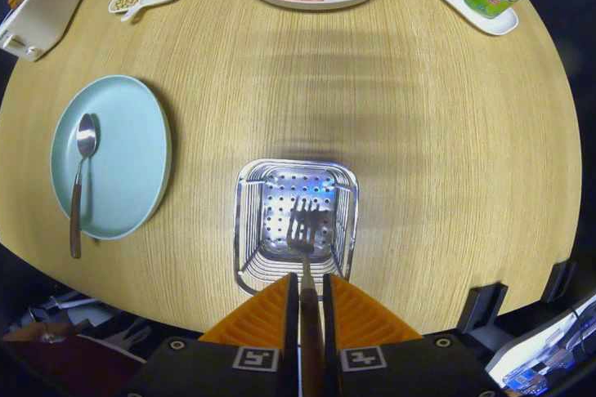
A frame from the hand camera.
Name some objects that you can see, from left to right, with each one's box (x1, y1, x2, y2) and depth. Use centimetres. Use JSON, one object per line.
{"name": "light blue plate", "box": [50, 75, 172, 239], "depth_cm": 24.9}
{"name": "spoon with wooden handle", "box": [69, 114, 97, 259], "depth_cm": 24.3}

